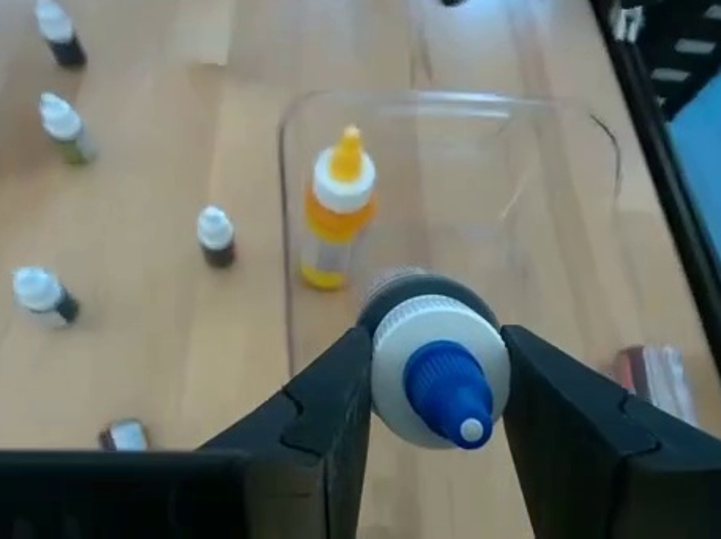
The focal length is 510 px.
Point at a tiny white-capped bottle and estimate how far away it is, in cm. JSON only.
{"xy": [44, 297], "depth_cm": 24.6}
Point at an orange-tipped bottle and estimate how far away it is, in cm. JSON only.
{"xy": [339, 194], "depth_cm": 22.4}
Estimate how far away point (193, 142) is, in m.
0.34
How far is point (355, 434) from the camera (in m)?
0.08
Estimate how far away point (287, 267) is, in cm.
31.1
